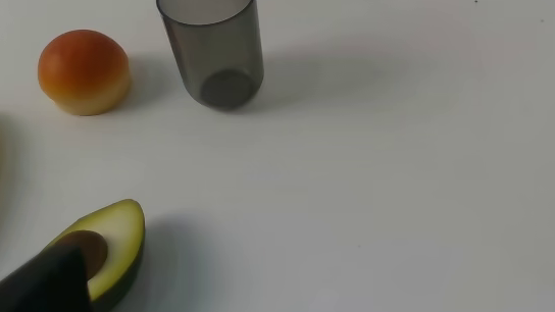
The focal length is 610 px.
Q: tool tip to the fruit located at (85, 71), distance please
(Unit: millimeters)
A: That's about 378 mm.
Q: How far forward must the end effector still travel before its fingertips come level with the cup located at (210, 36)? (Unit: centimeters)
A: That'd be 29.3 cm.
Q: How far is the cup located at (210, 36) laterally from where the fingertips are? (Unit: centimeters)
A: 6.7 cm to the left, roughly.
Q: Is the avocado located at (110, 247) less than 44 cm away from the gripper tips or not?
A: yes
